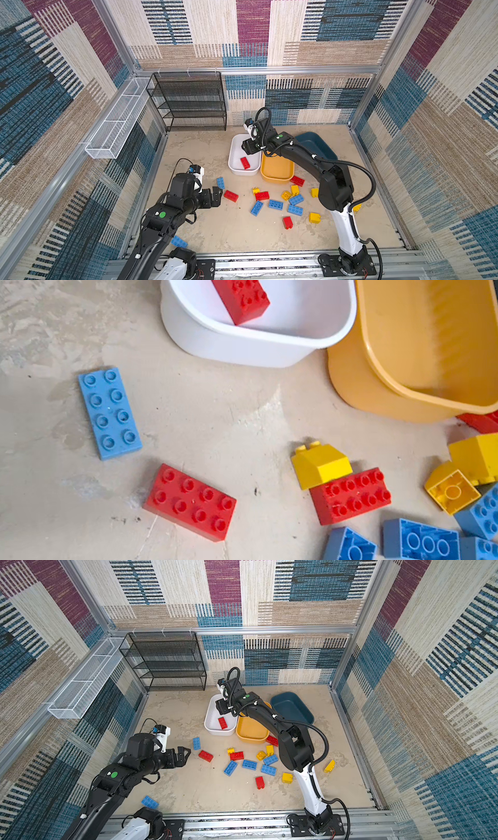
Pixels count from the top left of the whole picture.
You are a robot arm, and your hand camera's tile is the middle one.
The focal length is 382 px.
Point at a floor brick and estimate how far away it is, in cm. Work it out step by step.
Position in the image: (189, 502)
Endpoints: (152, 485), (230, 522)
Apparent span = sqrt((230 - 152)**2 + (522 - 485)**2) = 86 px
True span ~ 6.3 cm
Depth = focal length * true span / apparent span = 382 * 6.3 / 86 = 28.0 cm
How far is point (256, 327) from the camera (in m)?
0.360
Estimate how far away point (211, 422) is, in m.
0.324
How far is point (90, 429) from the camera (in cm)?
29.3
